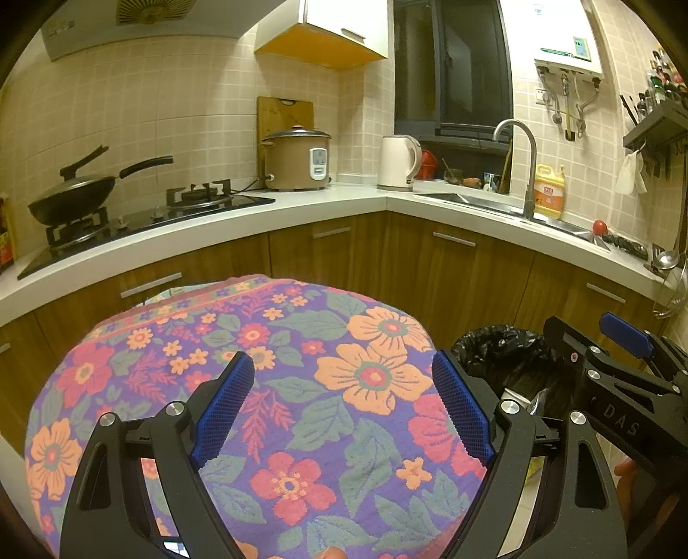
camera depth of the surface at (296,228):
665 millimetres
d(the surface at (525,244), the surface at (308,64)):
1312 millimetres
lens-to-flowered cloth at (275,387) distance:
260 millimetres
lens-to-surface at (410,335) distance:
340 millimetres
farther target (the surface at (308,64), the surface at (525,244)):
the surface at (308,64)
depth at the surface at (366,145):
1256 millimetres
